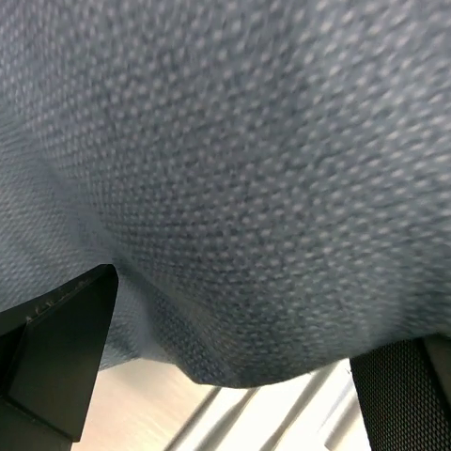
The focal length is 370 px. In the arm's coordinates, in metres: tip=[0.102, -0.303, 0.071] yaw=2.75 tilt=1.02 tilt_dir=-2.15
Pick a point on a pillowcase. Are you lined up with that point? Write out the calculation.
Pillowcase: pixel (241, 169)
Spot straight below the gripper: (220, 273)
Offset right in the picture ~ -0.015 m (measured parallel to the ground, though from here the point appears right of the landing spot)
Offset up in the picture ~ 0.022 m
Picture right, in the arm's axes = (cos(yaw), sin(yaw)) = (cos(2.75), sin(2.75)) = (-0.924, 0.382)
Picture up, in the arm's axes = (-sin(yaw), cos(yaw)) = (-0.382, -0.924)
Move = offset right * picture right + offset up * picture up = -0.015 * (-0.924, 0.382) + 0.022 * (-0.382, -0.924) = (0.005, -0.026) m
New position = tip + move = (0.102, -0.303) + (0.005, -0.026) = (0.107, -0.329) m
Length of the move = sqrt(0.005**2 + (-0.026)**2) = 0.026 m
Lined up (within 0.02 m)? 0.026 >= 0.02, so no
